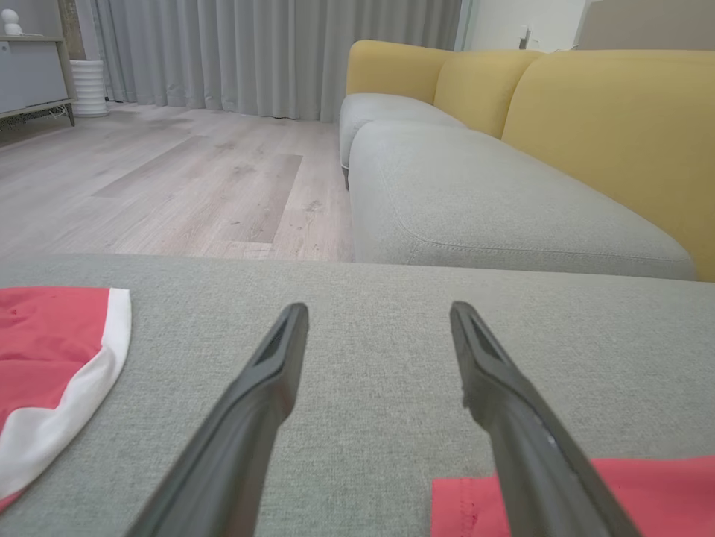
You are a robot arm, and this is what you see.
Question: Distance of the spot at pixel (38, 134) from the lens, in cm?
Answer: 213.8 centimetres.

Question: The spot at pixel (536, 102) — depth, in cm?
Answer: 127.1 centimetres.

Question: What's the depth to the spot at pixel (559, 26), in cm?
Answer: 168.1 centimetres.

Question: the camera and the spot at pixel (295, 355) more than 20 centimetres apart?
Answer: No.

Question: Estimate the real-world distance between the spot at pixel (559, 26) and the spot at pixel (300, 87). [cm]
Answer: 227.0 centimetres.

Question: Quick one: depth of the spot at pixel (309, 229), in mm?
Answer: 1326 millimetres.

